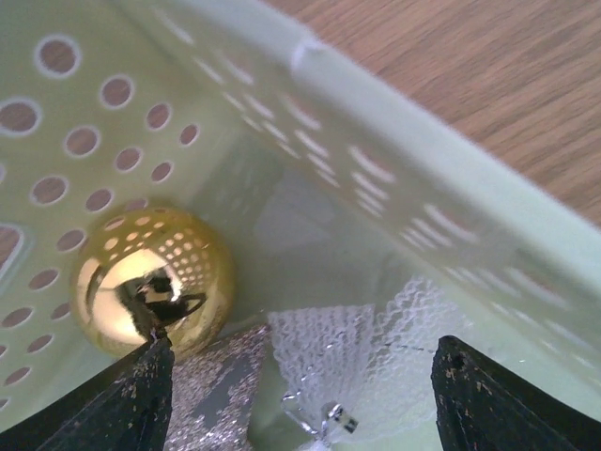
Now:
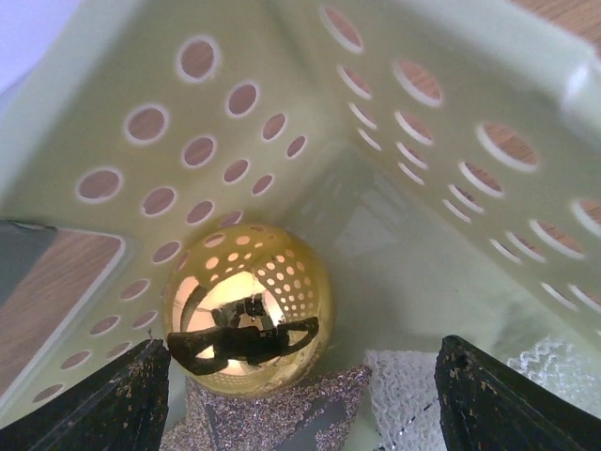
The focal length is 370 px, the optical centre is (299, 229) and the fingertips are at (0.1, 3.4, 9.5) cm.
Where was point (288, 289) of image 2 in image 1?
[186, 262]
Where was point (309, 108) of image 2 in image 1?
[192, 98]
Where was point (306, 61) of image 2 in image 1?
[171, 56]
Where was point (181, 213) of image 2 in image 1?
[78, 202]
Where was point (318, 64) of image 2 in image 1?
[181, 57]
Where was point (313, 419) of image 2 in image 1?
[224, 377]
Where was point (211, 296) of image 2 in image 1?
[112, 274]
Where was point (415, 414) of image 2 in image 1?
[312, 361]
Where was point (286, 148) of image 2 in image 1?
[179, 137]
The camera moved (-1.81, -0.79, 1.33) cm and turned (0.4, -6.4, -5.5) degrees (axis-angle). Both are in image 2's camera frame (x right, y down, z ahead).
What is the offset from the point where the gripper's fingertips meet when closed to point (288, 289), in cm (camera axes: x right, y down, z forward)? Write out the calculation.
Match in image 1: (186, 262)
Lens distortion: small
With the camera's turn undone = (186, 262) rotated by (-0.4, 6.4, 5.5) degrees = (227, 255)
Parallax in x = 227 - 288 = -61 px
Pixels from centre = 227 - 299 = -72 px
Depth = (focal length * move right - pixels from centre * move ahead) / parallax = (370 * (-1.81) - (-72) * 1.33) / (-61) = (-669.7 - (-95.76)) / (-61) = -573.94 / (-61) = 9.4 cm
Right of the camera = (x - centre x) * depth / focal length = (288 - 299) * 9.4 / 370 = -0.3 cm
Down from the camera = (y - centre y) * depth / focal length = (289 - 229) * 9.4 / 370 = 1.5 cm
Offset = (right, down, depth) - fingertips = (-0.3, 1.5, 9.4) - (0.1, 3.4, 9.5) = (-0.4, -1.9, -0.1) cm
Between the fingers? maybe
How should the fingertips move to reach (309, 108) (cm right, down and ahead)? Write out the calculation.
Match in image 1: (192, 98)
Lens distortion: small
With the camera's turn undone = (192, 98) rotated by (-0.4, 6.4, 5.5) degrees = (248, 96)
Parallax in x = 248 - 309 = -61 px
Pixels from centre = 248 - 299 = -51 px
Depth = (focal length * move right - pixels from centre * move ahead) / parallax = (370 * (-1.81) - (-51) * 1.33) / (-61) = (-669.7 - (-67.83)) / (-61) = -601.87 / (-61) = 9.9 cm
Right of the camera = (x - centre x) * depth / focal length = (309 - 299) * 9.9 / 370 = 0.3 cm
Down from the camera = (y - centre y) * depth / focal length = (108 - 229) * 9.9 / 370 = -3.2 cm
Offset = (right, down, depth) - fingertips = (0.3, -3.2, 9.9) - (0.1, 3.4, 9.5) = (0.2, -6.6, 0.4) cm
Between the fingers? no
